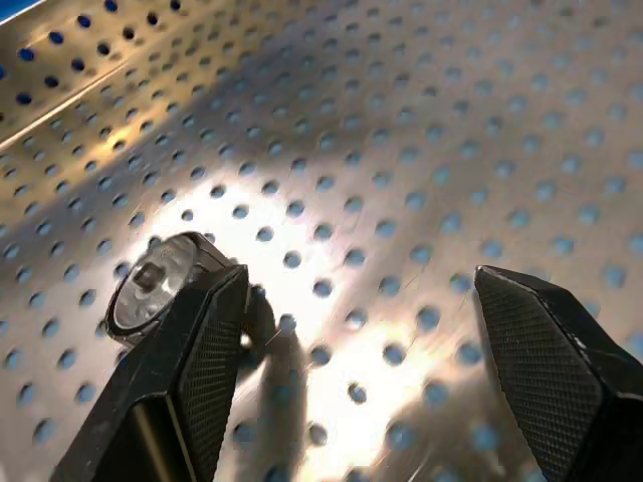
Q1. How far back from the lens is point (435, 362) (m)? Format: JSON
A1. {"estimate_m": 0.108}

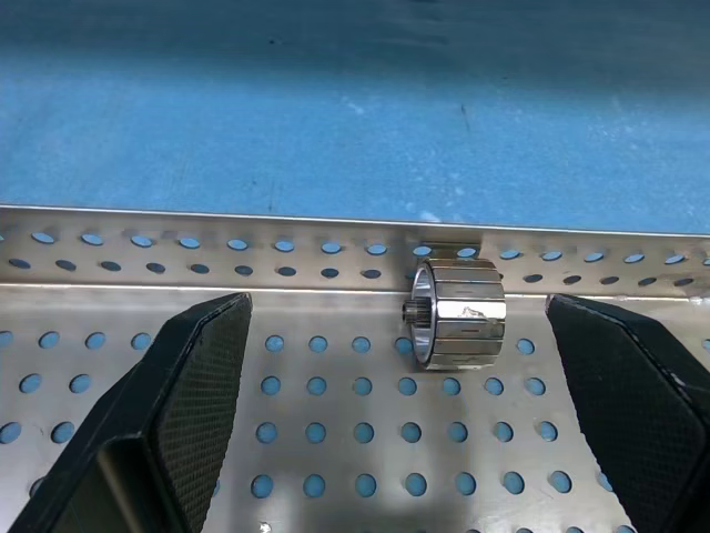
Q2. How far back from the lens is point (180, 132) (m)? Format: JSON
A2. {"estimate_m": 0.194}

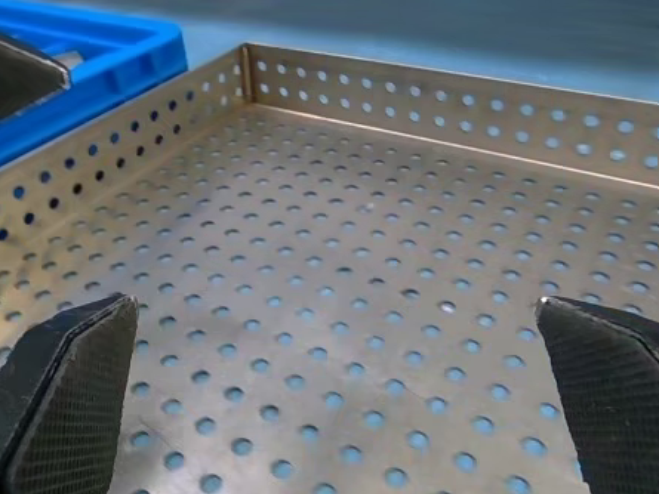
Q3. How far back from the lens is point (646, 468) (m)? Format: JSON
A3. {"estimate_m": 0.076}

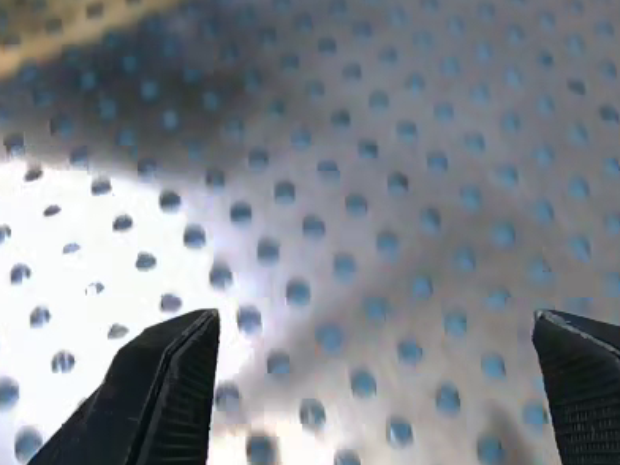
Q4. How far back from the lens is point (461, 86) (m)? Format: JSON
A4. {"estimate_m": 0.206}

